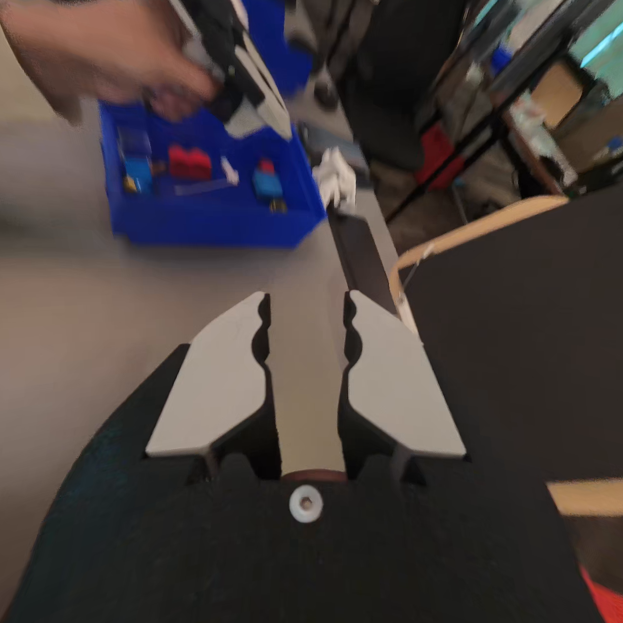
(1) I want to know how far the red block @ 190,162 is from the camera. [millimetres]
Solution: 448 millimetres
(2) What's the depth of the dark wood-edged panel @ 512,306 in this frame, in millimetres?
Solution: 331 millimetres
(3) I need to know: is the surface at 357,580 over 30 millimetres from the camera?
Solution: Yes
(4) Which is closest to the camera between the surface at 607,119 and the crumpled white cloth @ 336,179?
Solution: The crumpled white cloth @ 336,179
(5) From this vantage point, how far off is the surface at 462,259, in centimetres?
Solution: 37.0 centimetres
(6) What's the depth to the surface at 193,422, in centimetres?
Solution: 6.6 centimetres
